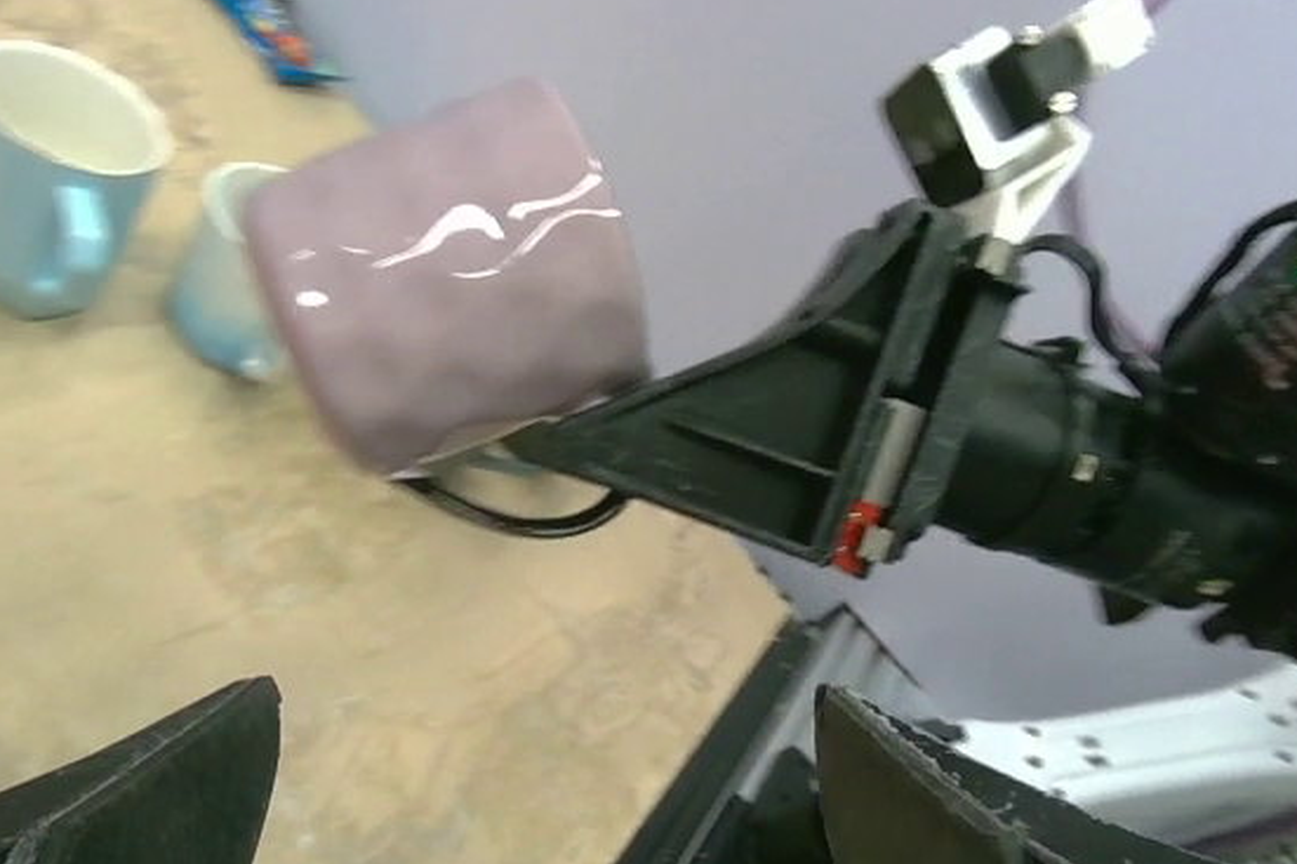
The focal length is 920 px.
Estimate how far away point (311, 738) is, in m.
0.44
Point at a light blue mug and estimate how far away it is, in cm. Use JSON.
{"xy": [52, 191], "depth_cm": 40.3}
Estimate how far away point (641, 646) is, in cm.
62.2
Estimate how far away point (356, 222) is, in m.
0.22
